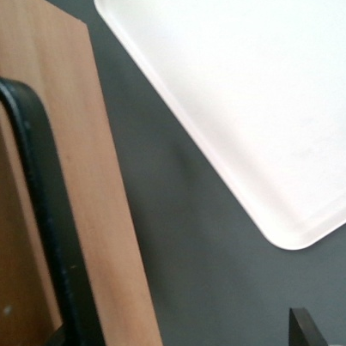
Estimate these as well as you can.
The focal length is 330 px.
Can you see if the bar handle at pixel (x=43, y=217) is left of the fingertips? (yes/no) Yes
